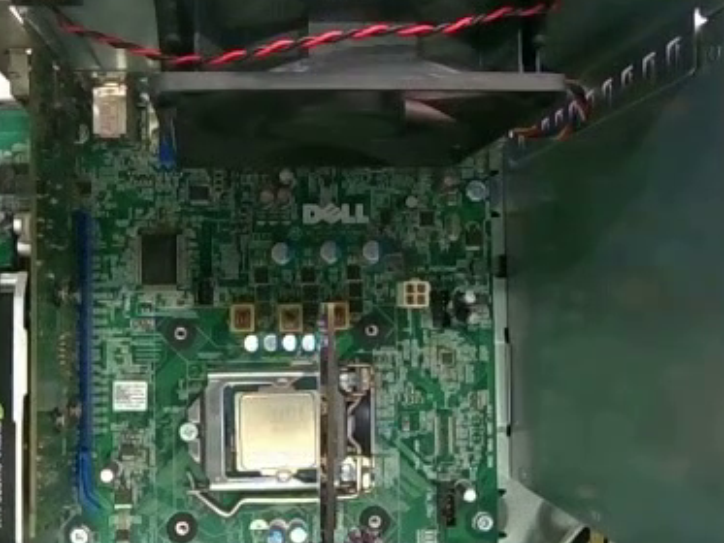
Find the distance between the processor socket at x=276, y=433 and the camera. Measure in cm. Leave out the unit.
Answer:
29.4
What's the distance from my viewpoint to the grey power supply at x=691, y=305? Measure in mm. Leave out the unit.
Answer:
199
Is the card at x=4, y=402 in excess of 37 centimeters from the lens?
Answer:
No
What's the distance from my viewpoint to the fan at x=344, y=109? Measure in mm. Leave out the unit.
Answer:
193
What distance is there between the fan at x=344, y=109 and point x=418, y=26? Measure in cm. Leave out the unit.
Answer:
3.8
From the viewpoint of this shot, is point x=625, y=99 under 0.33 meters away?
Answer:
Yes
